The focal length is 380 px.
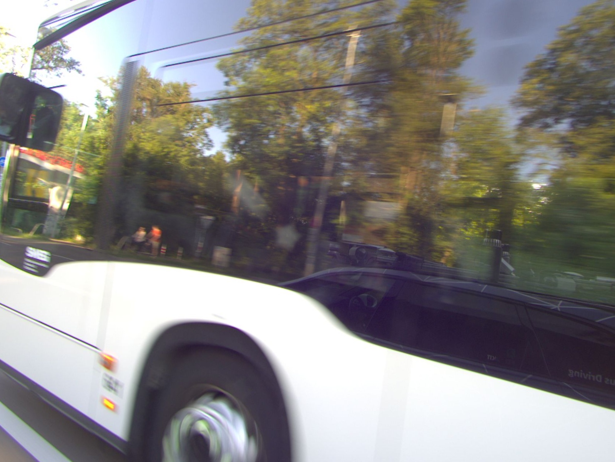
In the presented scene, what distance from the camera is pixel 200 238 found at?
6.31 ft

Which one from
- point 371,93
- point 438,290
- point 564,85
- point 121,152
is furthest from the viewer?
point 121,152

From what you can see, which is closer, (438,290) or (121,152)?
(438,290)

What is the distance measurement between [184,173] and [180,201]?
13cm

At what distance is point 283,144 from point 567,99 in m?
1.63

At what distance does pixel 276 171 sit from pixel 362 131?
982 millimetres

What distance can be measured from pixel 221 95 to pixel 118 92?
0.91 m

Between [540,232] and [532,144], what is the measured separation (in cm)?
25

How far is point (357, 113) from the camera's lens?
1388mm

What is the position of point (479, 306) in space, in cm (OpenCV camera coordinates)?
(115, 48, 247)

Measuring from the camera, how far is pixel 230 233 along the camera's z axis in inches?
82.0

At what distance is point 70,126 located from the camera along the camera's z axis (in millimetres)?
2643

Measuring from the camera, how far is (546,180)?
1054mm

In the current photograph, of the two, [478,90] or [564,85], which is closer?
[564,85]

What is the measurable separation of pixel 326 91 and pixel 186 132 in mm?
798

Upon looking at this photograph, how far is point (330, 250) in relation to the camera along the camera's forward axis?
1.65m

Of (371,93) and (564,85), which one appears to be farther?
(371,93)

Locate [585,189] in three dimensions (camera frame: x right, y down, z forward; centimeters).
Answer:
(76, -11, 99)

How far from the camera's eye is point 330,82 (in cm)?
145

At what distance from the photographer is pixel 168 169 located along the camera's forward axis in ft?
6.51

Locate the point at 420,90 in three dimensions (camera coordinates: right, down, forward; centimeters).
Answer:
(40, -47, 131)

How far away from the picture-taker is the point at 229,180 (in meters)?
2.00

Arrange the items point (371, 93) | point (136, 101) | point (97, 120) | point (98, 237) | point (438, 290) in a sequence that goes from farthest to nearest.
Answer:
point (97, 120) > point (98, 237) > point (136, 101) > point (438, 290) > point (371, 93)
